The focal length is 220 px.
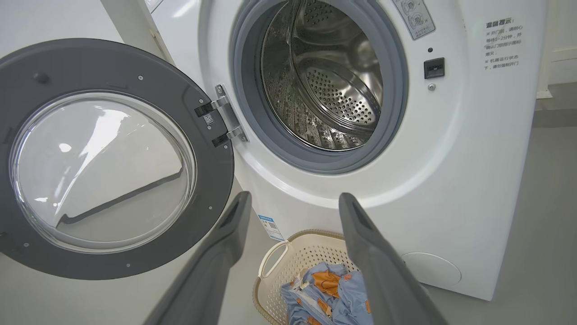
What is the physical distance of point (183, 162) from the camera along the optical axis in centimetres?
45.5

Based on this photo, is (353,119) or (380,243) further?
(353,119)

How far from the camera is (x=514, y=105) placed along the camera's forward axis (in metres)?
0.217

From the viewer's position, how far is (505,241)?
0.294 metres

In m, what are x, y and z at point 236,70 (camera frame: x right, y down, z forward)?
(-0.096, -0.172, 0.414)

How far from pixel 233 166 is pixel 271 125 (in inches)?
5.13

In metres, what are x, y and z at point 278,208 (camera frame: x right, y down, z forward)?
(-0.022, 0.127, 0.590)

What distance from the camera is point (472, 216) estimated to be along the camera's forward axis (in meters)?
0.304

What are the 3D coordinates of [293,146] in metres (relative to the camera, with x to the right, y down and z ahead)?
(0.014, -0.032, 0.476)

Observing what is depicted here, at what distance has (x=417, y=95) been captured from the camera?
0.280 meters

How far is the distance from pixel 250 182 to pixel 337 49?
430 millimetres

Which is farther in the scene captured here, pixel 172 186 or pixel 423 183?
pixel 172 186

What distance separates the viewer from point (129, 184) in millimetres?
434

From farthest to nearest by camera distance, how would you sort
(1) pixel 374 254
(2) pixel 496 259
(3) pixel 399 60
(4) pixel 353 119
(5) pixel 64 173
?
1. (4) pixel 353 119
2. (5) pixel 64 173
3. (2) pixel 496 259
4. (3) pixel 399 60
5. (1) pixel 374 254

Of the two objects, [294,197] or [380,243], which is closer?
[380,243]

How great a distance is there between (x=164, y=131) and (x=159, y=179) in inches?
4.01

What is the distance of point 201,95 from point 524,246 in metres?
0.758

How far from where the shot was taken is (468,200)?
0.971ft

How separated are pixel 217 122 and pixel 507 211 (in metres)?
0.495

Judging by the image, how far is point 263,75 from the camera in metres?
0.469

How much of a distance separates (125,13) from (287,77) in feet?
4.870

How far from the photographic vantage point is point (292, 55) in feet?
2.087

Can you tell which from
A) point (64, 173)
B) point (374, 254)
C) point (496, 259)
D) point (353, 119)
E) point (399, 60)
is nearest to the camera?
point (374, 254)
